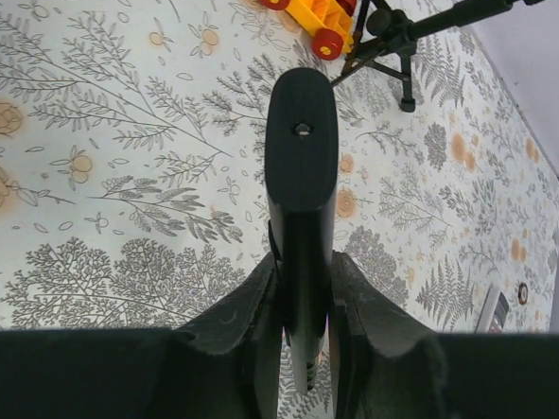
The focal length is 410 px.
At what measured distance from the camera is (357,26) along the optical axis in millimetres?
379

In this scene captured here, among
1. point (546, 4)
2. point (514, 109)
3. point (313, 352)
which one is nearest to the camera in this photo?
point (313, 352)

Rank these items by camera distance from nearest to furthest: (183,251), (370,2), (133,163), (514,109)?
(133,163)
(183,251)
(370,2)
(514,109)

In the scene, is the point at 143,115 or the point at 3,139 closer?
the point at 3,139

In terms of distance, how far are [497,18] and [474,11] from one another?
0.378 meters

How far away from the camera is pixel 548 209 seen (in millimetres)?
799

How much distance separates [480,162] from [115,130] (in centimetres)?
52.7

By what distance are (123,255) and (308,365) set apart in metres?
0.166

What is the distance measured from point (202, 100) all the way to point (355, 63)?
6.21 inches

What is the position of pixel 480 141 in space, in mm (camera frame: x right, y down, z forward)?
(308, -104, 595)

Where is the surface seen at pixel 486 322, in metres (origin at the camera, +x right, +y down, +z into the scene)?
(0.305, 0.168, 0.571)

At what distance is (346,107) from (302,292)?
0.330 meters

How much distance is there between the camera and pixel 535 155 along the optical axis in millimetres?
752

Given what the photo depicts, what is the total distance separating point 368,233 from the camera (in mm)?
418

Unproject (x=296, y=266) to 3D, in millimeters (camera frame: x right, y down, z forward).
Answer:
(4, 13, 91)

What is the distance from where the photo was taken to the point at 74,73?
0.812 feet

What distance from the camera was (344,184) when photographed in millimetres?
396

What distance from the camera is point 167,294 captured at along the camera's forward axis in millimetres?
282

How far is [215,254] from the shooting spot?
0.304 m

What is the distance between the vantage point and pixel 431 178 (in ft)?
1.644

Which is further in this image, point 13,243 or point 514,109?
point 514,109

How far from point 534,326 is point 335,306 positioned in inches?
32.79

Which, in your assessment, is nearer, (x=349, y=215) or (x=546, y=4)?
(x=349, y=215)
